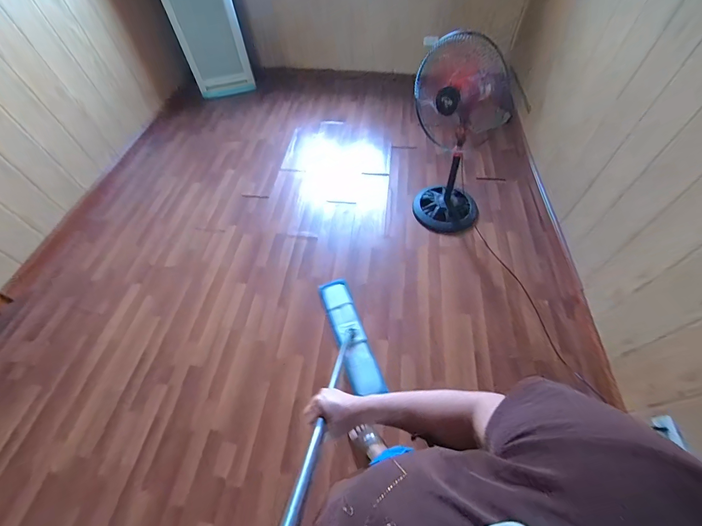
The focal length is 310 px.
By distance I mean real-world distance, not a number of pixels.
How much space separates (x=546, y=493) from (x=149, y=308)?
182.8 cm

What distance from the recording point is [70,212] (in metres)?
1.876

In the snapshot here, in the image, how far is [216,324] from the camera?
60.89 inches

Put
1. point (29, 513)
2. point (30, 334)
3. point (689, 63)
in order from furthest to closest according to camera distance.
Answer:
point (30, 334), point (29, 513), point (689, 63)

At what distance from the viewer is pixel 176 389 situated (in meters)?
1.385

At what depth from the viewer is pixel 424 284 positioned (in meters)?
1.621

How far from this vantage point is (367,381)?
135.2cm

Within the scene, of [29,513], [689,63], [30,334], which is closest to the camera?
[689,63]

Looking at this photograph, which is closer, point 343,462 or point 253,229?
point 343,462

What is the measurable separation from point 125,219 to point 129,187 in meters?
0.262

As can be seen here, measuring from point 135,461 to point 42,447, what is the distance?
1.328 feet

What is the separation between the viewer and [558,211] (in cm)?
192.0

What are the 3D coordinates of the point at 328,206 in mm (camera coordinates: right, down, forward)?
(-145, -366, 1977)

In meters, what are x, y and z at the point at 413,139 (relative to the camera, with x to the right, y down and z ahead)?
(0.479, -0.948, 2.350)

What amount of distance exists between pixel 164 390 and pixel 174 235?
932mm

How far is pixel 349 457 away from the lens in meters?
1.179

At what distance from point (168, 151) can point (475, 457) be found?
269.2cm

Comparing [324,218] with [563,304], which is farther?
[324,218]

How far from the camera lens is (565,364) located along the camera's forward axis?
1336 mm

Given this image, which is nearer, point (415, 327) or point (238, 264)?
point (415, 327)

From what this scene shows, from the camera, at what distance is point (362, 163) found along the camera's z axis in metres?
2.231

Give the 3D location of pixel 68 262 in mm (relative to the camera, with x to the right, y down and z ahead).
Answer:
(-1641, -7, 1774)

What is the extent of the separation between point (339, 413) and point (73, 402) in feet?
5.026
